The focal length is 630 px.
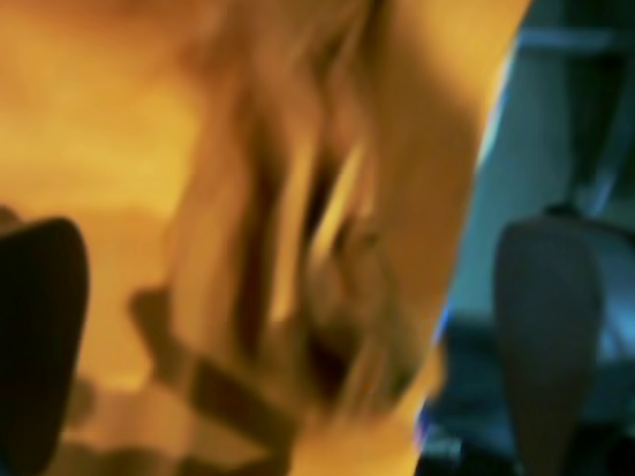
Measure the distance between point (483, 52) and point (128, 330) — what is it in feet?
0.452

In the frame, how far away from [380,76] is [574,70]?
3.878ft

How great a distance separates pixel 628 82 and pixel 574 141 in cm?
14.1

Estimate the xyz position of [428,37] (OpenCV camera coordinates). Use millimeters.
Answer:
(34, -60, 198)

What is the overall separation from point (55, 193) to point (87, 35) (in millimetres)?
41

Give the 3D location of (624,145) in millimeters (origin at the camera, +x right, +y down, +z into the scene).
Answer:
(610, -180, 1271)

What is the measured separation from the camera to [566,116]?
4.071 feet

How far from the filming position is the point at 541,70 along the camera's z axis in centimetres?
121.3

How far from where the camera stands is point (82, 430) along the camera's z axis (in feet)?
0.525

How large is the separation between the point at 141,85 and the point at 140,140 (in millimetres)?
14

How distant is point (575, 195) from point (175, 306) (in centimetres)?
122.5

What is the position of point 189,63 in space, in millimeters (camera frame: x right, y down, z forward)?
(-34, -46, 172)

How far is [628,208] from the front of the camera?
4.403ft

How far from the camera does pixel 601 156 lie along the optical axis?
1.278 m

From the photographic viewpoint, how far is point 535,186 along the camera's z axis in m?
1.217

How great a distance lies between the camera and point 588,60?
125.8 cm

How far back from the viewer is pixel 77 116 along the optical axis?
6.29 inches

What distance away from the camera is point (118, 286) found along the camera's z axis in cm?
16.6
